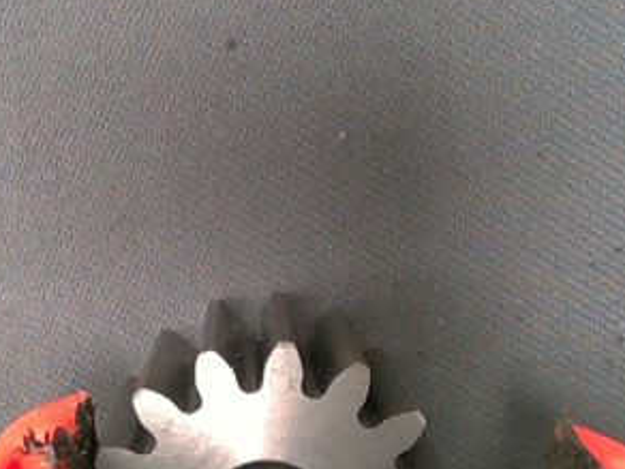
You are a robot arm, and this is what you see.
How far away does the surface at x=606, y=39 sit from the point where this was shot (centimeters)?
11.6 centimeters
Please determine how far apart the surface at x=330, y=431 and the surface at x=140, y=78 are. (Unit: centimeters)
5.4 centimeters
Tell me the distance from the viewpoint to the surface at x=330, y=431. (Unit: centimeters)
8.8 centimeters
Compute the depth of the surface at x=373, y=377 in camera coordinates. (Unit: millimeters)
99 millimeters
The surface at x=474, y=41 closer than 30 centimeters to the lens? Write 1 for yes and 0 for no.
1
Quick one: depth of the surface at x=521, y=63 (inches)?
4.6 inches
